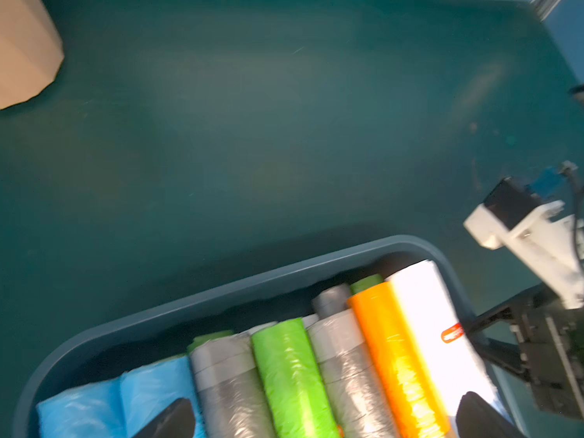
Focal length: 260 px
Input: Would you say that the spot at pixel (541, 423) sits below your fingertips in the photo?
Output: Yes.
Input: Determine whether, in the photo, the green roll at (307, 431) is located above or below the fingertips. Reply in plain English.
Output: In the photo, the green roll at (307, 431) is below the fingertips.
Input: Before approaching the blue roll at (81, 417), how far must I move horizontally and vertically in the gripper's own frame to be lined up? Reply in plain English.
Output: You'd move 0.149 m to the left and 0.071 m down.
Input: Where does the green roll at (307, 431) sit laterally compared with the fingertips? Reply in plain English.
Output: 0.009 m to the left, more or less.
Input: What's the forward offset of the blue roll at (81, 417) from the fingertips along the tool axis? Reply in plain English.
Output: The blue roll at (81, 417) is 0.038 m ahead.
